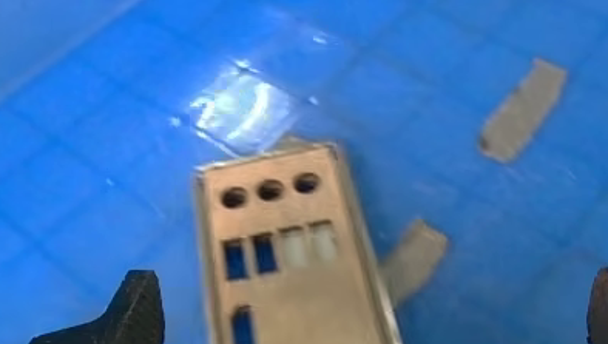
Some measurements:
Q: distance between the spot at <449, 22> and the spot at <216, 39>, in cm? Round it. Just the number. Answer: 8
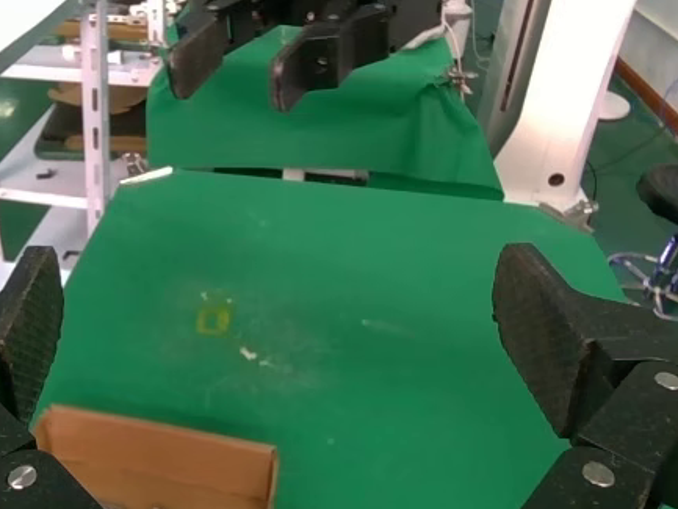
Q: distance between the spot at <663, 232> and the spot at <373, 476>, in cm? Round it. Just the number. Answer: 257
